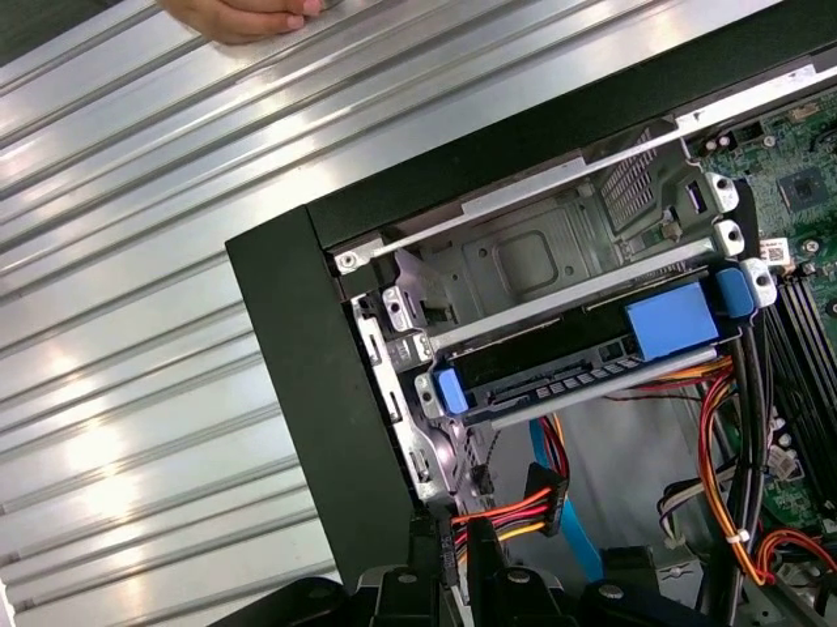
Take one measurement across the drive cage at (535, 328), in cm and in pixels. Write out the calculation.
Actual span ~ 13.7 cm
Edges: (378, 392), (743, 244)
Apparent span = sqrt((743 - 378)**2 + (392 - 244)**2) = 394 px
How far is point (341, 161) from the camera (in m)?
0.364
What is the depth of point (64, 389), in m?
0.406
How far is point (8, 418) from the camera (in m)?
0.416
